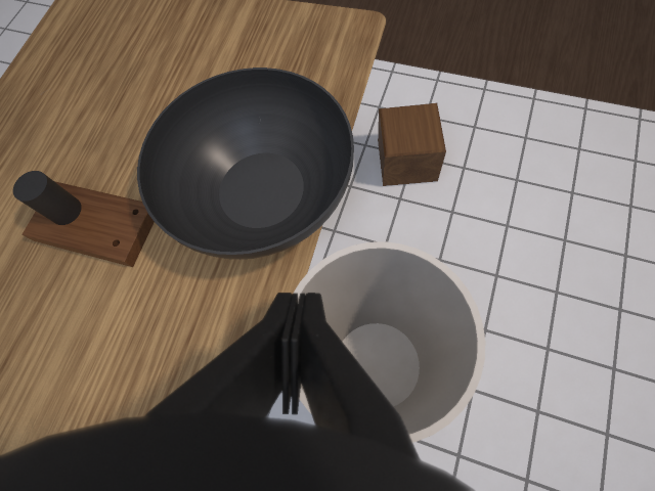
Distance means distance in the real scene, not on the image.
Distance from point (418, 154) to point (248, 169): 0.13 meters
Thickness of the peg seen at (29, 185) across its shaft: 0.02 meters
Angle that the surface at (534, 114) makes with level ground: 0°
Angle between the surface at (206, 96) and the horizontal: 75°
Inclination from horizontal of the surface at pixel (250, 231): 30°
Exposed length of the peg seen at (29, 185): 0.04 meters
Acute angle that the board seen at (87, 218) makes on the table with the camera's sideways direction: 16°
